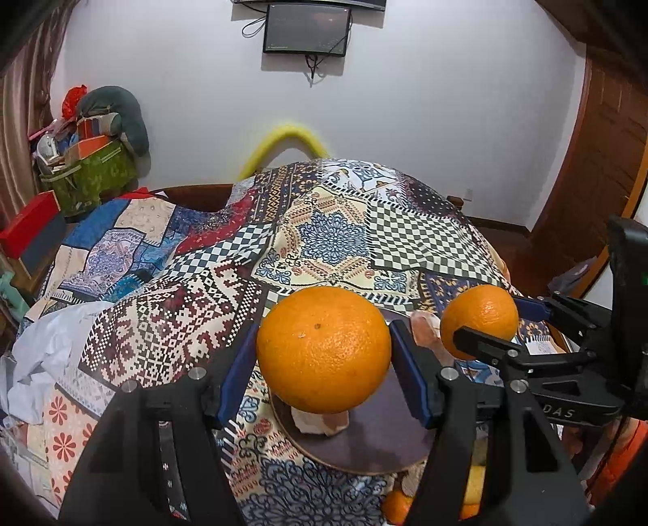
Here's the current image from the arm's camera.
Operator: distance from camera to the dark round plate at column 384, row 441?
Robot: 17.5 cm
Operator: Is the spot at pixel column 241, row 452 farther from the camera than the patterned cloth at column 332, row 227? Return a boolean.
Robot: false
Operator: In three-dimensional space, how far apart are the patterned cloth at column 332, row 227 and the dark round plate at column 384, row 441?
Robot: 35.2 cm
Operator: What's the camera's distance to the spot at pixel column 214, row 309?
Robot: 25.1 cm
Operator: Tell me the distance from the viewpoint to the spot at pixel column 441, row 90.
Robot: 105.6 cm
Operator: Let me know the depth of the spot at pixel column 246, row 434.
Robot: 16.5 cm
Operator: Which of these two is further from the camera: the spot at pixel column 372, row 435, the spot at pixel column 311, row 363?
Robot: the spot at pixel column 372, row 435
